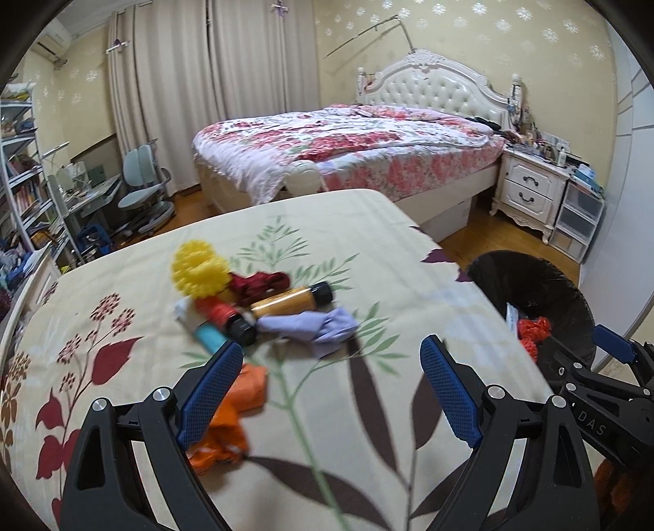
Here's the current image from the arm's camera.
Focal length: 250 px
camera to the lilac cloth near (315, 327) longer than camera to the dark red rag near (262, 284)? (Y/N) N
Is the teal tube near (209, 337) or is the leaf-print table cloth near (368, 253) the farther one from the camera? leaf-print table cloth
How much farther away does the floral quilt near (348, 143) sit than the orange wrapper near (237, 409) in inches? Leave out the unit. 23.5
